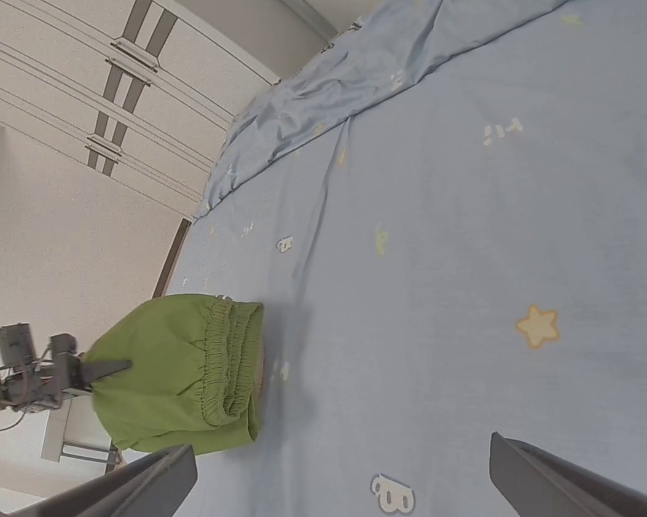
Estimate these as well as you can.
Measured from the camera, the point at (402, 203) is 410 millimetres away.
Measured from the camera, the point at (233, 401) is 382 millimetres away.
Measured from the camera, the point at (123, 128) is 1574 millimetres away.
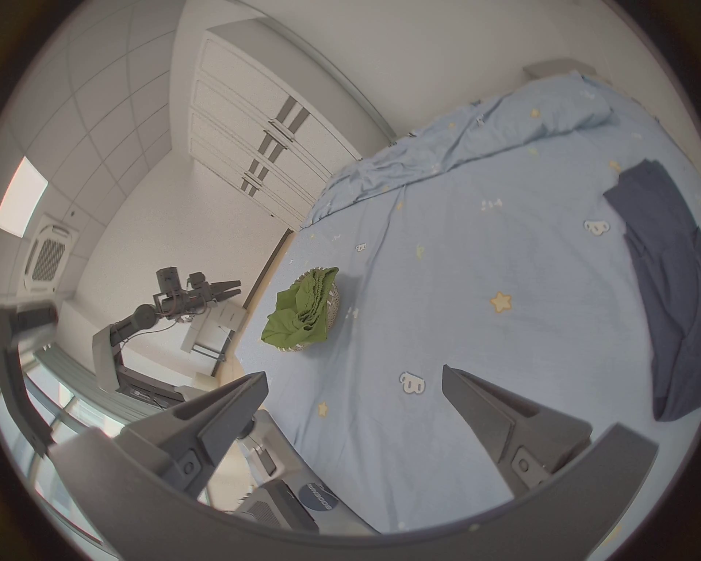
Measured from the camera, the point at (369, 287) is 491 millimetres away.
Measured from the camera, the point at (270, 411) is 494 millimetres away.
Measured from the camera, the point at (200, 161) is 1673 millimetres away.
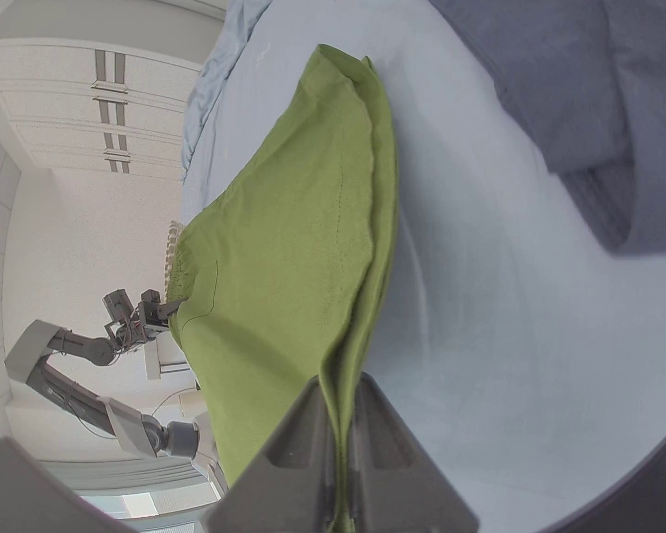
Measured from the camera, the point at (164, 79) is 957 millimetres away.
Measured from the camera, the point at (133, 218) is 2272 millimetres away.
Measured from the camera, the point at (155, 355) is 2655 millimetres away.
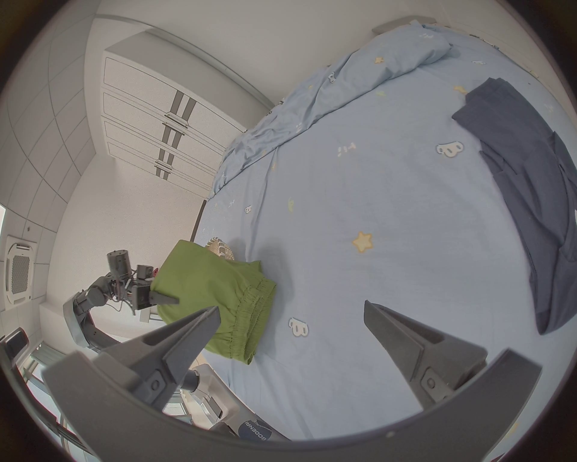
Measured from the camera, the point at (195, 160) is 1471 millimetres away.
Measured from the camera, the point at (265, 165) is 629 millimetres away.
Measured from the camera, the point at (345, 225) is 282 millimetres away.
